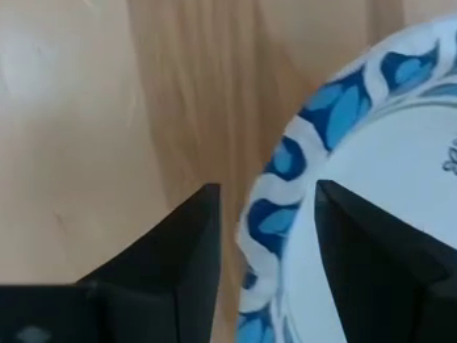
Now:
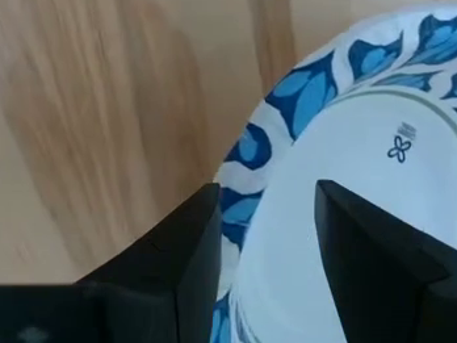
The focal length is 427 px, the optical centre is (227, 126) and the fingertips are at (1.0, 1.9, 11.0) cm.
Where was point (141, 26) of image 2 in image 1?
[272, 67]
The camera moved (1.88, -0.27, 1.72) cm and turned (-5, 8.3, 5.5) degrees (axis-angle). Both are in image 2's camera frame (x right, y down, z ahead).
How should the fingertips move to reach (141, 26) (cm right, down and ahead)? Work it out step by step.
In image 1: (272, 67)
Lens distortion: small
Corrected for the turn = (272, 67) rotated by (5, -8.3, -5.5) degrees = (203, 28)
Shift in x = 203 - 141 = 62 px
Pixels from centre = 203 - 227 = -24 px
Depth = (focal length * move right - pixels from centre * move ahead) / shift = (427 * 1.88 - (-24) * 1.72) / 62 = (802.76 - (-41.28)) / 62 = 844.04 / 62 = 13.6 cm
Right of the camera = (x - centre x) * depth / focal length = (141 - 227) * 13.6 / 427 = -2.7 cm
Down from the camera = (y - centre y) * depth / focal length = (26 - 126) * 13.6 / 427 = -3.2 cm
Offset = (right, down, depth) - fingertips = (-2.7, -3.2, 13.6) - (1.0, 1.9, 11.0) = (-3.7, -5.1, 2.6) cm
Would closing now pinch that exact spot? no
